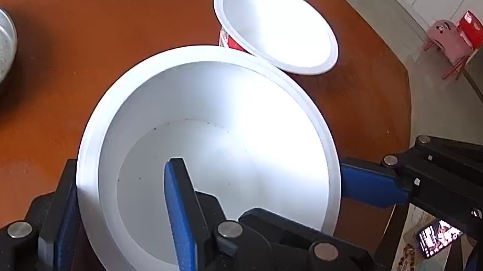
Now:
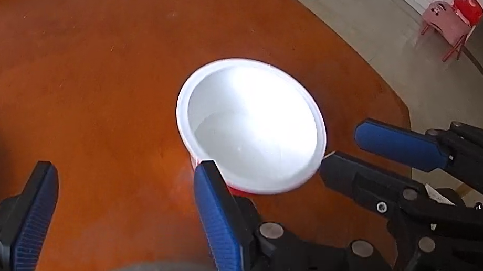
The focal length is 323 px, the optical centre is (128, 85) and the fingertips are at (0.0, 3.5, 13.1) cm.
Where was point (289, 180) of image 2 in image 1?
[308, 68]
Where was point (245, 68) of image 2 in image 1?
out of view
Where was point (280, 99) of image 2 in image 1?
[299, 21]
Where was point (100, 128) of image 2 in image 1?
[138, 30]
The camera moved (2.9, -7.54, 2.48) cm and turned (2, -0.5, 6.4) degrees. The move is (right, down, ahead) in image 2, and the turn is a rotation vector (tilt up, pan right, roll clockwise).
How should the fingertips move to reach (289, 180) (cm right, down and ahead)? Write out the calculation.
In image 1: (308, 68)
Lens distortion: too large to triangulate
Depth by eye ≈ 17.3 cm
Right of the camera ≈ 9.8 cm
Down from the camera ≈ 5.8 cm
From the fingertips = (right, down, depth) − fingertips = (9.8, 5.8, 17.3) − (0.0, 3.5, 13.1) = (9.8, 2.3, 4.2) cm
Would the fingertips close on that exact spot? no
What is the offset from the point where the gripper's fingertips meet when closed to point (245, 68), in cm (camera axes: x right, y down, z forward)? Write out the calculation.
In image 1: out of view, so can't triangulate
Depth by eye ≈ 23.4 cm
Right of the camera ≈ 8.9 cm
Down from the camera ≈ -1.3 cm
From the fingertips = (right, down, depth) − fingertips = (8.9, -1.3, 23.4) − (0.0, 3.5, 13.1) = (8.9, -4.8, 10.3) cm
Would the fingertips close on that exact spot? no
